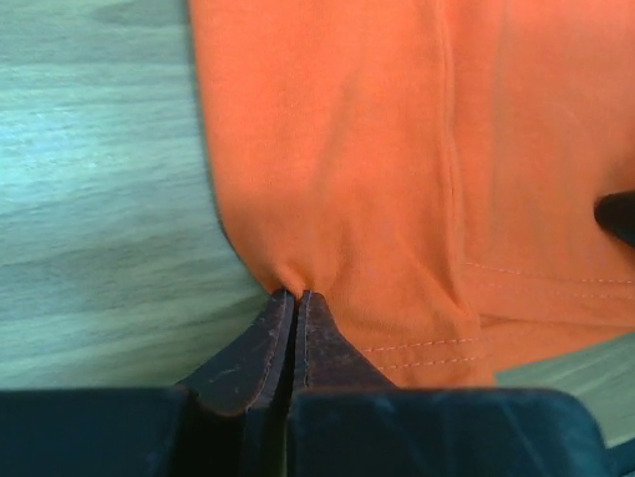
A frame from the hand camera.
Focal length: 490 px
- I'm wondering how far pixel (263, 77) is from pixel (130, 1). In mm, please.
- roughly 41 mm
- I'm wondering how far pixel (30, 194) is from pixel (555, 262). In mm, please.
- roughly 174 mm
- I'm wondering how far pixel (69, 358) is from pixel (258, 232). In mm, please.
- roughly 62 mm
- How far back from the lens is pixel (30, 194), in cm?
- roughly 12.7 cm
